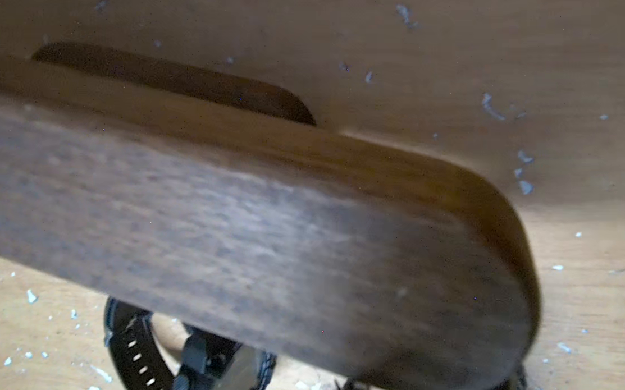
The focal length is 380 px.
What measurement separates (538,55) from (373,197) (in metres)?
0.100

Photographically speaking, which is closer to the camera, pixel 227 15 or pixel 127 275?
pixel 127 275

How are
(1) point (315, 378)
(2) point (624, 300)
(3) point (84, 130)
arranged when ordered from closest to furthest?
(3) point (84, 130), (2) point (624, 300), (1) point (315, 378)

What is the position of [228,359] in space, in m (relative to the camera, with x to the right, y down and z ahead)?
(-0.030, 0.057, 0.141)

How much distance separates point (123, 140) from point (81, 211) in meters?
0.025

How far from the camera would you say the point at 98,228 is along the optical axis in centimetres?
9.2

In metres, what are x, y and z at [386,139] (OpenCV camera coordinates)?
(0.030, -0.020, 0.146)

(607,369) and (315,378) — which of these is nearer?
(607,369)

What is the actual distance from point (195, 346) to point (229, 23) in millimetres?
116

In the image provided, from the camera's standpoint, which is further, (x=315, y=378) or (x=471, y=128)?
(x=315, y=378)

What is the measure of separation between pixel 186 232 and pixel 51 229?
0.040 meters

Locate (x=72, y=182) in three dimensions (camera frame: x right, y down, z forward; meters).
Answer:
(-0.053, -0.003, 0.087)

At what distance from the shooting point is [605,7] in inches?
4.57

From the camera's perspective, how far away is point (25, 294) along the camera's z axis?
0.223m

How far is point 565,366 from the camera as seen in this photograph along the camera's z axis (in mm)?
145

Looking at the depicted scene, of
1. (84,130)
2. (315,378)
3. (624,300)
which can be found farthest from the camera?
(315,378)

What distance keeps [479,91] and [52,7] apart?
18.4 cm

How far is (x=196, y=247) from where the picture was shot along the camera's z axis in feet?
0.275

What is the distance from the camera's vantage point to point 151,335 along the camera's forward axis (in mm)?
198

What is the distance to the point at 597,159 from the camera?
12.6 cm

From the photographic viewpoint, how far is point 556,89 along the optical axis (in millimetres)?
125

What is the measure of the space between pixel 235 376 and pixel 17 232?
0.087 meters

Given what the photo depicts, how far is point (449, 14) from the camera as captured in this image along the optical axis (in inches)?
5.11
